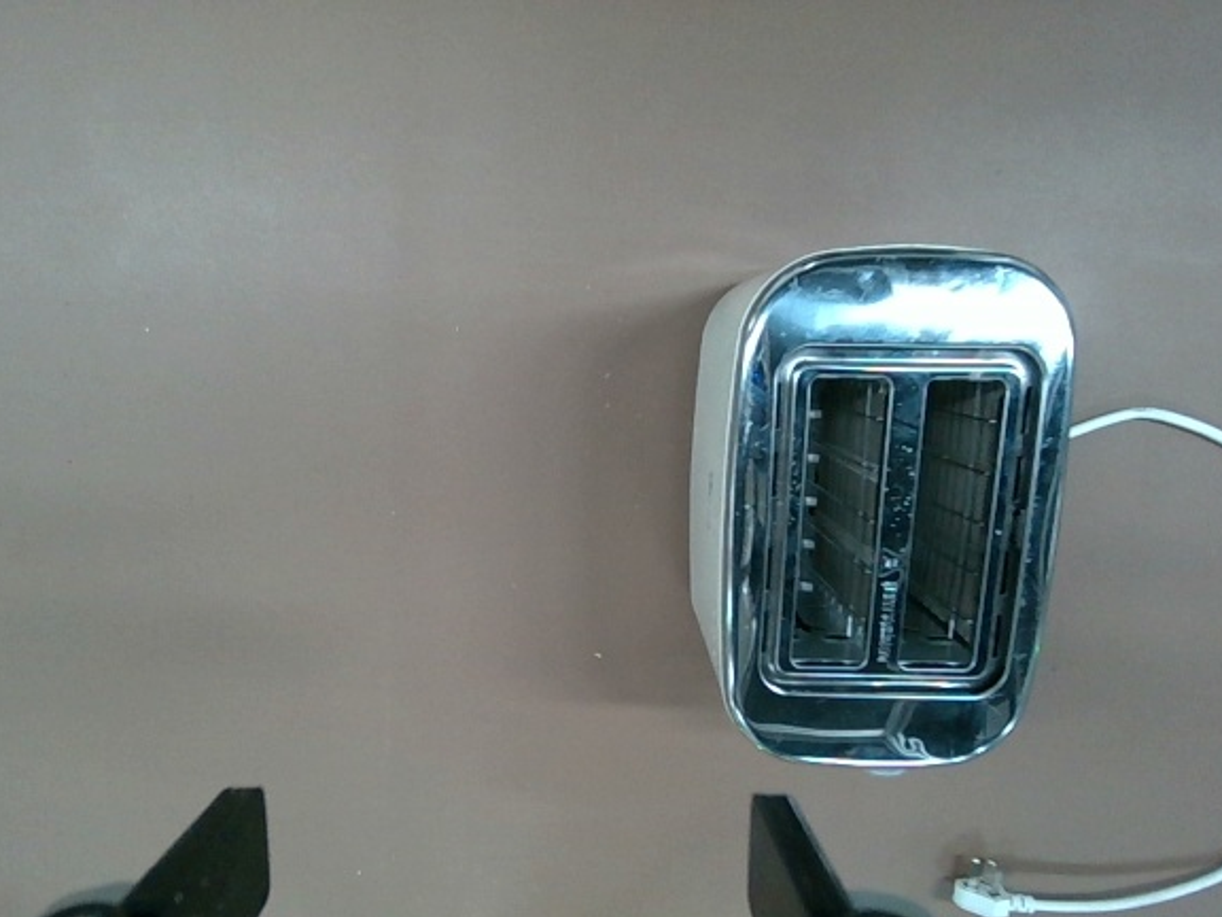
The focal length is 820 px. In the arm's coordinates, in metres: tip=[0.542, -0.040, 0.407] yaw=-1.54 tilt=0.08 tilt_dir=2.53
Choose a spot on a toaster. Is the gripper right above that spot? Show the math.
Toaster: at (892, 533)
Where the gripper would land: (577, 490)
Gap right in the image: about 0.150 m
Gap up in the image: about 0.007 m (as if seen from straight overhead; perspective puts the point's pixel below the landing spot)
Image right, in the arm's axes = (cos(yaw), sin(yaw)) = (cos(-1.54), sin(-1.54)) = (0.031, -1.000)
Image up, in the arm's axes = (-sin(yaw), cos(yaw)) = (1.000, 0.031)
Move = gap right * image right + gap up * image up = 0.150 * (0.031, -1.000) + 0.007 * (1.000, 0.031) = (0.012, -0.150) m
Goal = tip + move = (0.542, -0.040) + (0.012, -0.150) = (0.554, -0.190) m
Length of the move = sqrt(0.012^2 + (-0.150)^2) = 0.150 m
Lined up (within 0.02 m)? 0.150 >= 0.02, so no
